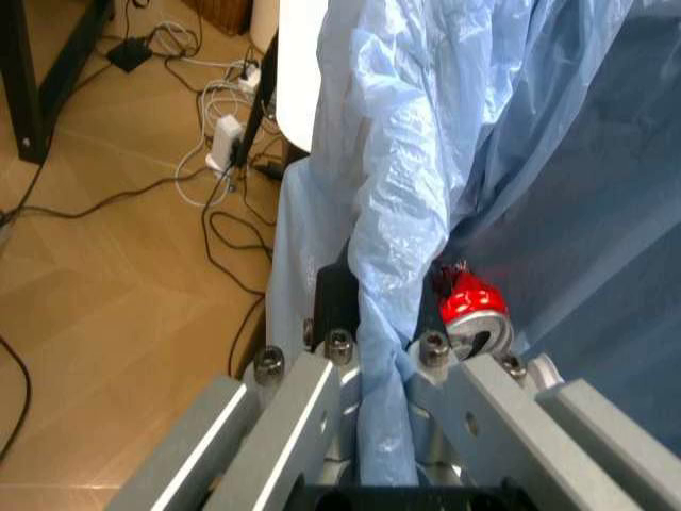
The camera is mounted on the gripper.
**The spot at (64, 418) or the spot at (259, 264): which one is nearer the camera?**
the spot at (64, 418)

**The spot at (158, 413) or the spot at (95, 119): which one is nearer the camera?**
the spot at (158, 413)

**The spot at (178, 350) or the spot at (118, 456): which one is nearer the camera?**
the spot at (118, 456)

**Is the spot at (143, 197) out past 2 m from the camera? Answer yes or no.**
no

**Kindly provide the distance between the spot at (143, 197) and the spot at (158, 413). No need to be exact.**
about 0.54 m

